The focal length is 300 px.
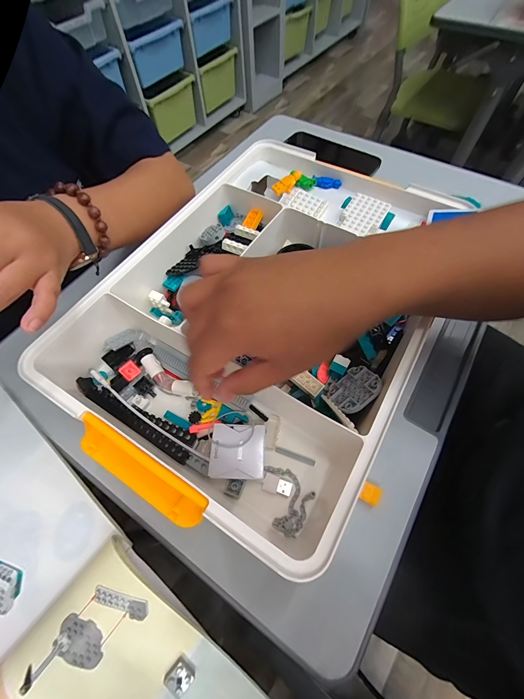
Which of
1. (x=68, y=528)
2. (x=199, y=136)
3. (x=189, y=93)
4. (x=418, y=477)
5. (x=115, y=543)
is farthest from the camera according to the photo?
(x=199, y=136)

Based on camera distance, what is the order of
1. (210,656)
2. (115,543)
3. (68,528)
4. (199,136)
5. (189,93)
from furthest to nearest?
(199,136) → (189,93) → (68,528) → (115,543) → (210,656)

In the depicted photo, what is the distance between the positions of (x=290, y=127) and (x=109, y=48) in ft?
3.08

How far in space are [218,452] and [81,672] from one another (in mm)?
166

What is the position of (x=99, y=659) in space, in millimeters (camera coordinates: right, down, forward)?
(-113, 214, 208)

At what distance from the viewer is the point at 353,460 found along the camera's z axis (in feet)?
0.93

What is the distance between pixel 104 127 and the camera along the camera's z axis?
0.34 m

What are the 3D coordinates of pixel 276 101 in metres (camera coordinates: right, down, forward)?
(0.084, -1.470, 1.782)

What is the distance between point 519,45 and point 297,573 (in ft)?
4.45

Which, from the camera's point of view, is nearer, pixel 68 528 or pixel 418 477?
pixel 68 528

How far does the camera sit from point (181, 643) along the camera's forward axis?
22.0 cm

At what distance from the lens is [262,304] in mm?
170

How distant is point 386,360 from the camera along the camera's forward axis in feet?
1.05

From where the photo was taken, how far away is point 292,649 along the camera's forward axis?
0.23 metres

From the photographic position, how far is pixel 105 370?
0.34m

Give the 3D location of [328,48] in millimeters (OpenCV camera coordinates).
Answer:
(434, -1965, 1965)

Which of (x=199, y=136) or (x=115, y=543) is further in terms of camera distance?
(x=199, y=136)

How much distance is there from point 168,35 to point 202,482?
5.386ft

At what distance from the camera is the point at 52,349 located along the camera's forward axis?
0.28m

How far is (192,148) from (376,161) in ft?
4.56

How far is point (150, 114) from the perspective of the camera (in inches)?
50.74

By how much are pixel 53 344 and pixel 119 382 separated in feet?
0.23

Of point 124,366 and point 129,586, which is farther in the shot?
point 124,366
